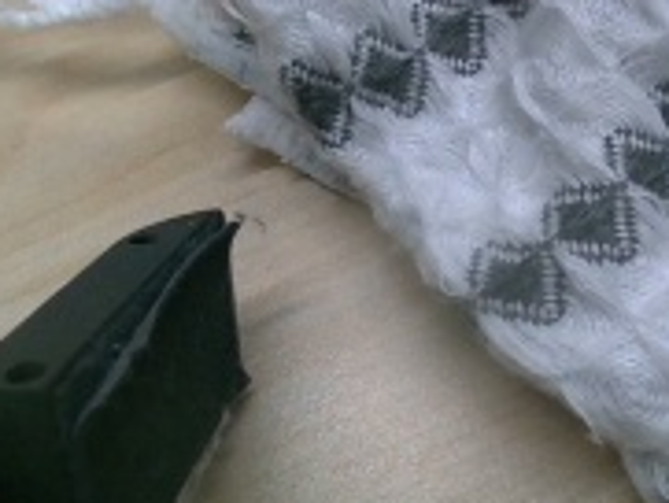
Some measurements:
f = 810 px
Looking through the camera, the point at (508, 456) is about 106 millimeters away.
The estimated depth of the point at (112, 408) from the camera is 71 millimeters.
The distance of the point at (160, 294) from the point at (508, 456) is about 52 millimeters.
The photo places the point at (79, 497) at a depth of 67 millimeters.
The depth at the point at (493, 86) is 105 millimeters.
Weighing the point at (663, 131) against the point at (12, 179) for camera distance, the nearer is the point at (663, 131).
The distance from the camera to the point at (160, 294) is 81 millimeters.
